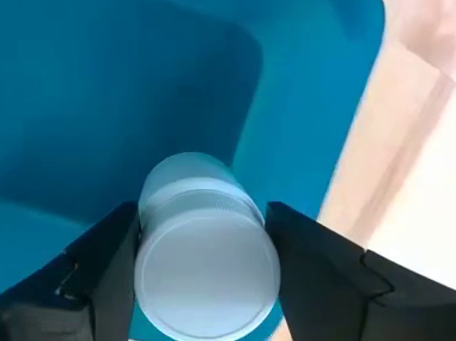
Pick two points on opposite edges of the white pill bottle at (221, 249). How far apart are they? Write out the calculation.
Real size ≈ 3.2 cm
Edge pixels: (138, 249), (275, 249)
Size in pixels = 275 − 138 = 137 px
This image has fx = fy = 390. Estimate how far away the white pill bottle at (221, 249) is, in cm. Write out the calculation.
Distance = focal length × real size / size in pixels = 390 × 3.2 / 137 = 9.1 cm
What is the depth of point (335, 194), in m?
0.194
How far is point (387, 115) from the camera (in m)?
0.192
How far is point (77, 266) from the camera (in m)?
0.067
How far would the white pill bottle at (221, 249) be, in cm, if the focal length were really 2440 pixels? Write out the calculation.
Distance = focal length × real size / size in pixels = 2440 × 3.2 / 137 = 57.0 cm
